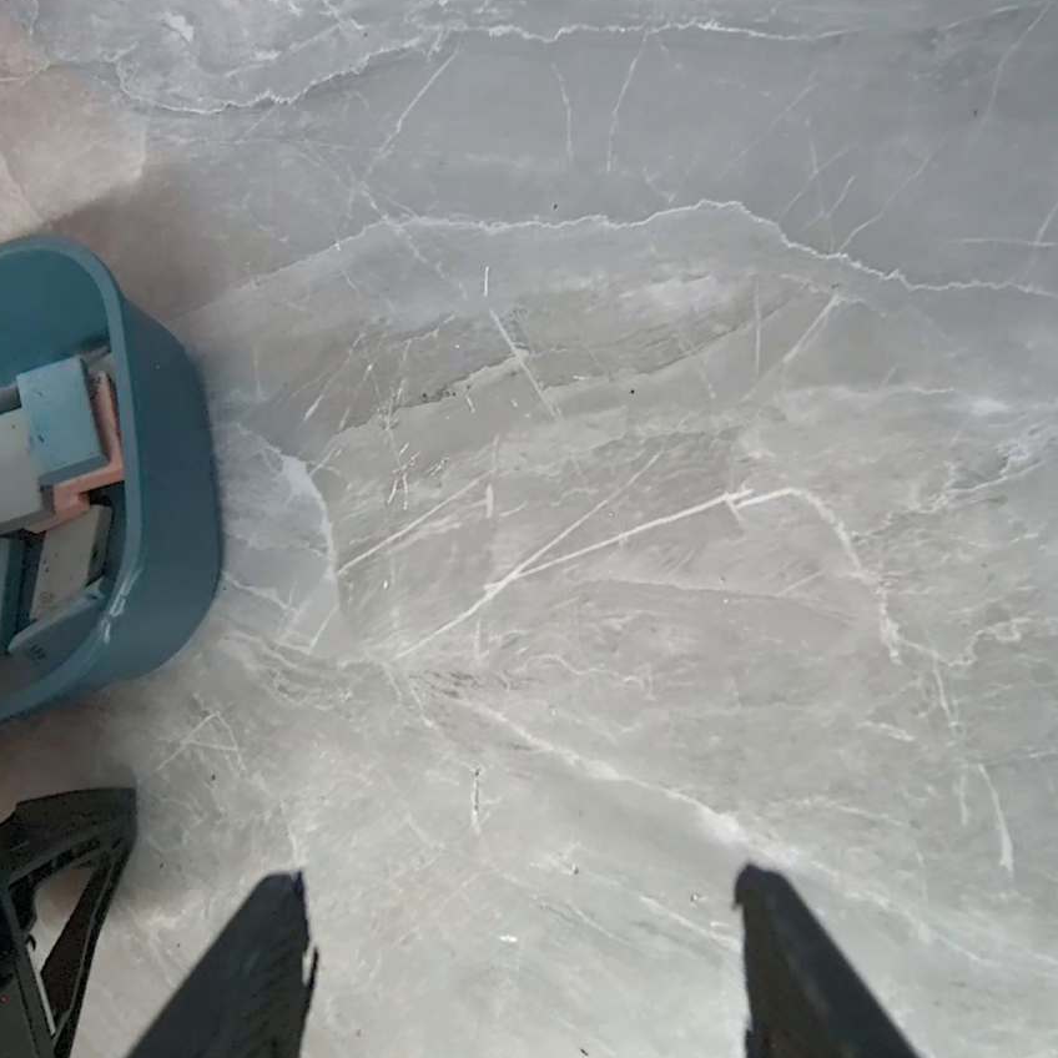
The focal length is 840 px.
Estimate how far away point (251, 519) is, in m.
0.34
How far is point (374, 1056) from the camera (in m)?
0.28
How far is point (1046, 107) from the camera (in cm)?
29.6
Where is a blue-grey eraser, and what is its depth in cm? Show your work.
Position in the image: (54, 394)
Edge pixels: (46, 366), (74, 477)
Span in pixels = sqrt((74 - 46)^2 + (477 - 366)^2) = 114 px
Actual span ≈ 4.7 cm
Depth = focal length * actual span / span in pixels = 840 * 4.7 / 114 = 34.6 cm
